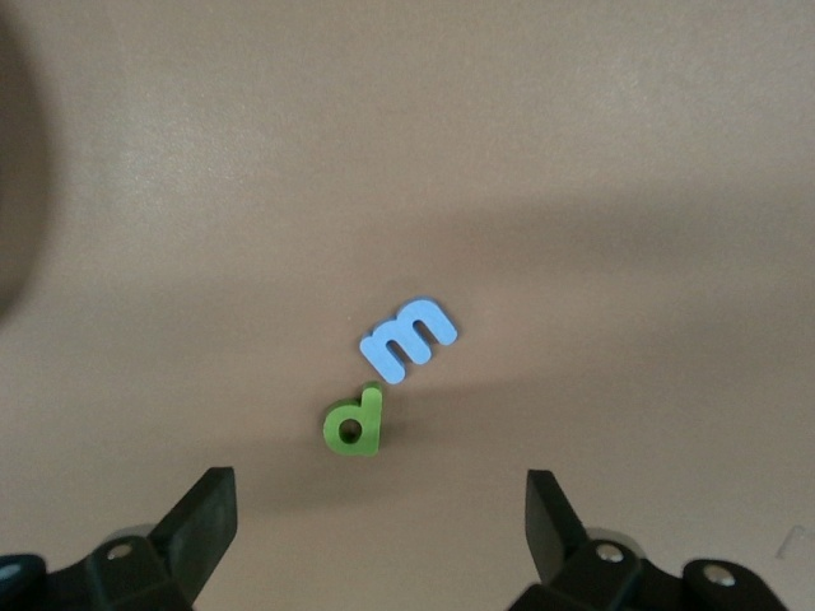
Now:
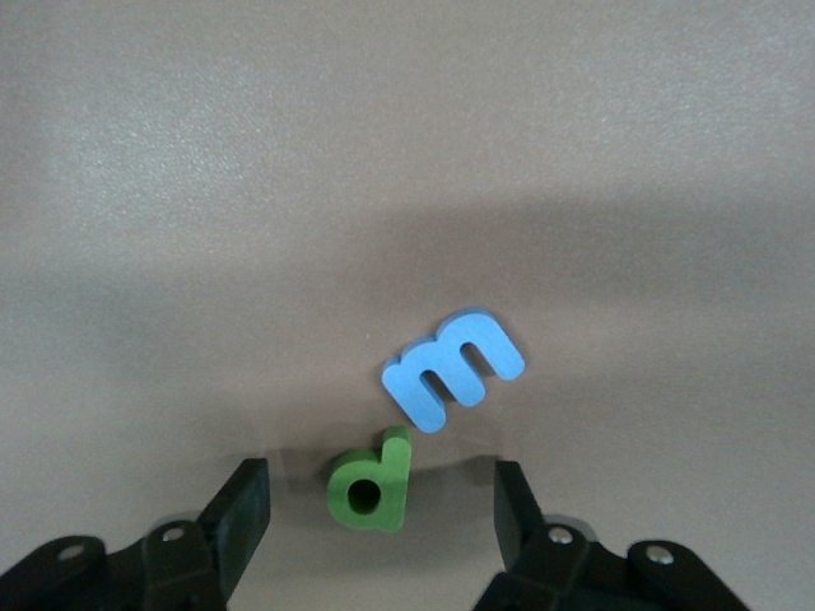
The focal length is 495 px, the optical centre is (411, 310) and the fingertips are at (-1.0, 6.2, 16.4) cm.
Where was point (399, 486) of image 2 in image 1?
[374, 423]
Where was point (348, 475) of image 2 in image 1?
[338, 416]
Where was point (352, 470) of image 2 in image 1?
[340, 412]
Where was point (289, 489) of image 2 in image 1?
[296, 429]
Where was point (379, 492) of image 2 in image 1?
[360, 427]
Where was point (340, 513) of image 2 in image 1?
[333, 444]
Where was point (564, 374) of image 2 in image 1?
[486, 341]
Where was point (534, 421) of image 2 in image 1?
[468, 374]
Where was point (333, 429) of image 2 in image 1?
[326, 385]
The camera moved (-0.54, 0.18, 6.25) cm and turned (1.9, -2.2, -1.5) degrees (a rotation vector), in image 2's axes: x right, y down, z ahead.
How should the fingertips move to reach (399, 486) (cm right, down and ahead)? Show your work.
In image 1: (374, 423)
Lens distortion: small
Corrected for the turn = (374, 423) rotated by (-1.9, 2.2, 1.5) degrees = (390, 439)
Shift in y = 439 - 486 = -47 px
Pixels from centre = 439 - 310 = 129 px
Depth = (focal length * move down - pixels from centre * move ahead) / shift = (495 * 0.18 - 129 * 6.25) / (-47) = (89.1 - 806.25) / (-47) = -717.15 / (-47) = 15.3 cm
Right of the camera = (x - centre x) * depth / focal length = (399 - 411) * 15.3 / 495 = -0.4 cm
Down from the camera = (y - centre y) * depth / focal length = (486 - 310) * 15.3 / 495 = 5.4 cm
From the fingertips = (right, down, depth) - fingertips = (-0.4, 5.4, 15.3) - (-1.0, 6.2, 16.4) = (0.6, -0.8, -1.1) cm
Would closing now pinch that exact spot? yes
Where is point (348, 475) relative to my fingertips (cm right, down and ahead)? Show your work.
In image 1: (338, 416)
Lens distortion: small
Corrected for the turn = (338, 416) rotated by (-1.9, 2.2, 1.5) degrees = (354, 431)
Shift in y = 431 - 475 = -44 px
Pixels from centre = 431 - 310 = 121 px
Depth = (focal length * move down - pixels from centre * move ahead) / shift = (495 * 0.18 - 121 * 6.25) / (-44) = (89.1 - 756.25) / (-44) = -667.15 / (-44) = 15.2 cm
Right of the camera = (x - centre x) * depth / focal length = (348 - 411) * 15.2 / 495 = -1.9 cm
Down from the camera = (y - centre y) * depth / focal length = (475 - 310) * 15.2 / 495 = 5.1 cm
From the fingertips = (right, down, depth) - fingertips = (-1.9, 5.1, 15.2) - (-1.0, 6.2, 16.4) = (-0.9, -1.1, -1.2) cm
Would closing now pinch that exact spot? maybe
